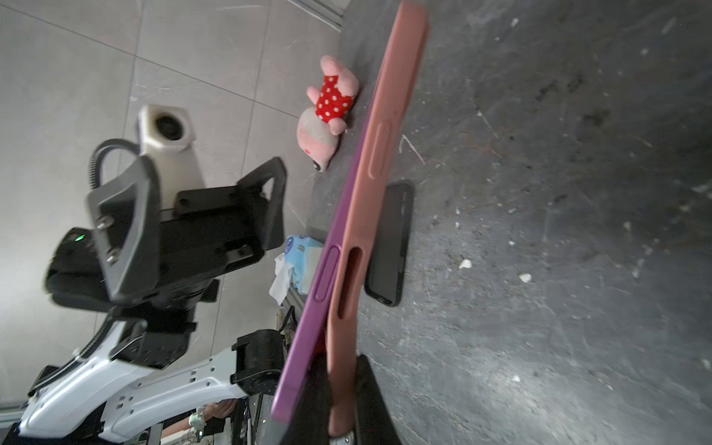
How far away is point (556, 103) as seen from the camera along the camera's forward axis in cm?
19.2

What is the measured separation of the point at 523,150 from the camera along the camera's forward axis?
208mm

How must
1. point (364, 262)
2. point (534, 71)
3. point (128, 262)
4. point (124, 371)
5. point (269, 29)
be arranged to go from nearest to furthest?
point (364, 262) < point (128, 262) < point (534, 71) < point (124, 371) < point (269, 29)

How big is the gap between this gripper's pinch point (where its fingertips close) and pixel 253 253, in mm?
156

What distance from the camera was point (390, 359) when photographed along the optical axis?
31.2 centimetres

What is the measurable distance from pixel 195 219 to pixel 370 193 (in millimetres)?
182

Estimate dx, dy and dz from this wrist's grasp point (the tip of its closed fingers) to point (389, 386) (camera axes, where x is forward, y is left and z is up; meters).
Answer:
(0.212, -0.056, -0.138)

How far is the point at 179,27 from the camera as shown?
56.9cm

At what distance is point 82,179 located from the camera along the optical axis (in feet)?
1.73

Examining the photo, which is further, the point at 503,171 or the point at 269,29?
the point at 269,29

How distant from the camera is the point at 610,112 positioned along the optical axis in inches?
6.44

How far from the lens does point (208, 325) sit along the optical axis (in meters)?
0.67

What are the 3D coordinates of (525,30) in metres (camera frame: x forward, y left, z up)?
(0.221, -0.162, 0.159)

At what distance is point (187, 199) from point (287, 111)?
1.852ft

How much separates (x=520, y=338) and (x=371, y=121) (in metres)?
0.20

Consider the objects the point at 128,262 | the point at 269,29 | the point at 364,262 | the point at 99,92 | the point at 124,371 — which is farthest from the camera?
the point at 269,29

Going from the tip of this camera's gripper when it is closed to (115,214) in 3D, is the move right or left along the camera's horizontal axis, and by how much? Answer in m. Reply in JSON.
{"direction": "left", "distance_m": 0.137}

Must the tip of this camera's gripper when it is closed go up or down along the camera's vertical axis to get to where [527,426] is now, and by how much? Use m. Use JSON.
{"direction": "down", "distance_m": 0.086}

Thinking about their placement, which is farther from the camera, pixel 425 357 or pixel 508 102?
pixel 425 357

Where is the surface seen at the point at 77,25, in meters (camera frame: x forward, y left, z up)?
(0.498, 0.532, 0.371)

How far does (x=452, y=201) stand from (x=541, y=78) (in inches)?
4.62

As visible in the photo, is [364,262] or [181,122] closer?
[364,262]

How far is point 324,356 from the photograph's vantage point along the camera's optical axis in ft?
0.26

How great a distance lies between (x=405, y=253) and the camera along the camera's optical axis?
315 mm

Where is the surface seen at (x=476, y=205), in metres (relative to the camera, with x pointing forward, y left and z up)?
(0.239, -0.128, 0.016)

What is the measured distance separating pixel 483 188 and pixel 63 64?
78.3 cm

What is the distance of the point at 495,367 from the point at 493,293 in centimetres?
5.5
